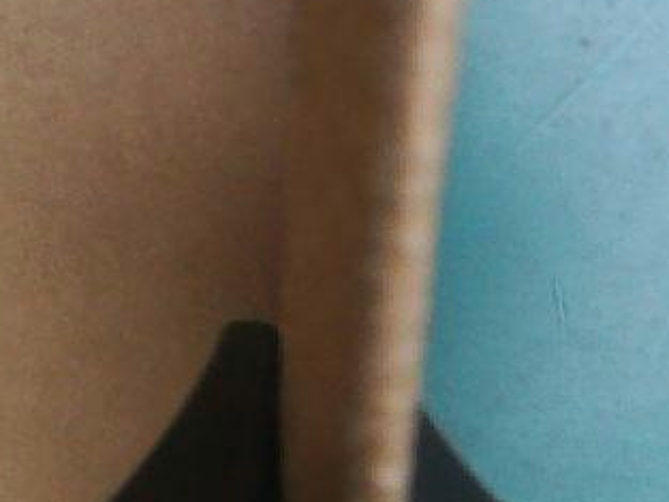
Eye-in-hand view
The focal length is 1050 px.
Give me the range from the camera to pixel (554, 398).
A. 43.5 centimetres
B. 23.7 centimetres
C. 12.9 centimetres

B

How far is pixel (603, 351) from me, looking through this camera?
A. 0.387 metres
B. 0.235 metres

B

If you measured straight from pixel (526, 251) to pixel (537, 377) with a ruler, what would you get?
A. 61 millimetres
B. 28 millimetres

B

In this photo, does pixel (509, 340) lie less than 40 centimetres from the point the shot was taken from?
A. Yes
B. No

A

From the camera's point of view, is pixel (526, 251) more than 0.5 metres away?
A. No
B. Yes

A

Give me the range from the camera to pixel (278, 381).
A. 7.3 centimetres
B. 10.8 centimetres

B

